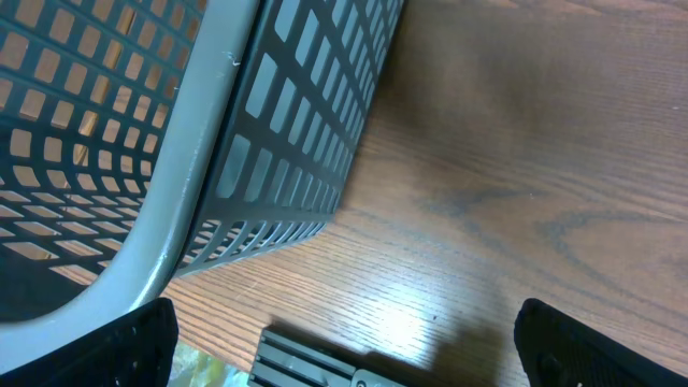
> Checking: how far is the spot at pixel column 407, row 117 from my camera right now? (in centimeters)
36.1cm
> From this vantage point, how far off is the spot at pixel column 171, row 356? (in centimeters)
9.5cm
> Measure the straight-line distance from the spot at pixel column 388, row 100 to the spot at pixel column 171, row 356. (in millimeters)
323mm
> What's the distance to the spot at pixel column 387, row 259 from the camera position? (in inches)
13.7in
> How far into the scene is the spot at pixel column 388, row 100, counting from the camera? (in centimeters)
36.8cm
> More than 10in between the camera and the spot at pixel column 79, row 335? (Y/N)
N
